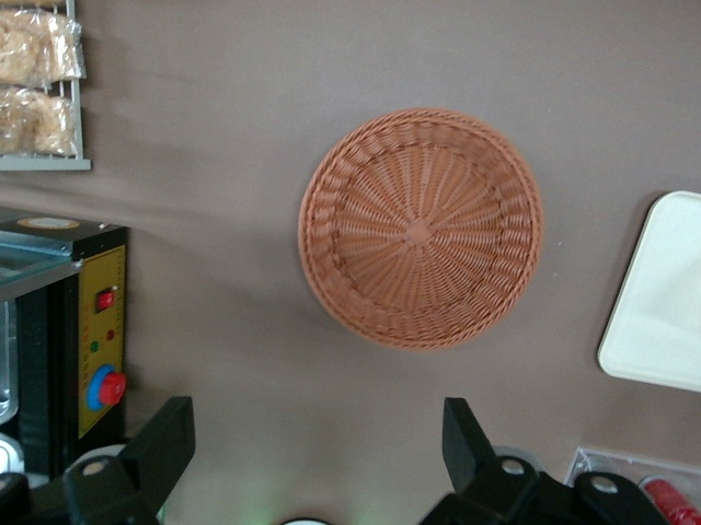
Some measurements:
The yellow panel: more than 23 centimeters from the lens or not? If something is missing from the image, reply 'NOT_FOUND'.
Yep.

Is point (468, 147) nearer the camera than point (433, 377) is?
Yep.

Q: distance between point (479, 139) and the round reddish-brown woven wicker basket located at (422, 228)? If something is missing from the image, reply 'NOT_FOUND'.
12.7 centimeters.

